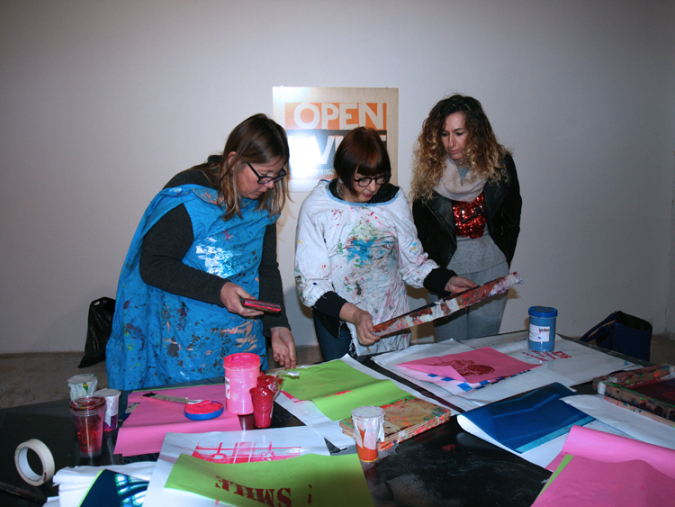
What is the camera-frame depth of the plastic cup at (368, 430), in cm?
98.4
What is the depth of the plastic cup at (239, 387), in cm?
118.0
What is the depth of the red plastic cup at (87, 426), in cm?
100.4
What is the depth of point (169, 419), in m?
1.12
